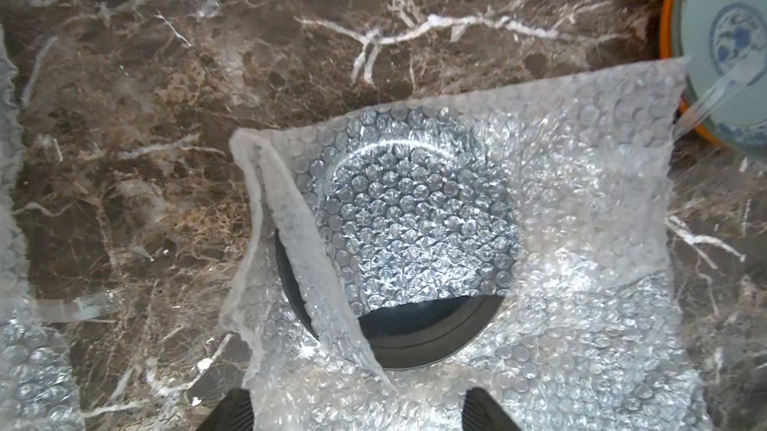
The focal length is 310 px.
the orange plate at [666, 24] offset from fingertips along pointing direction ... 17.5 cm
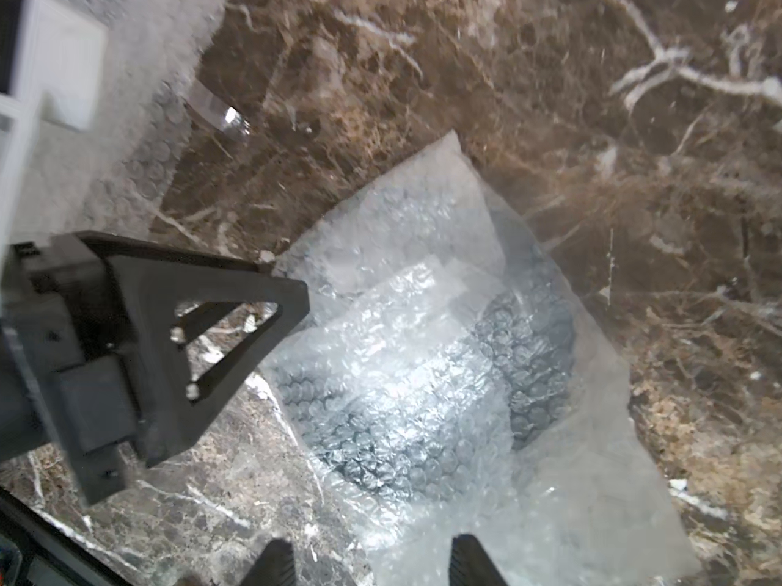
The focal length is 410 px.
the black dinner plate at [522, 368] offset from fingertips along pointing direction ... 11.4 cm
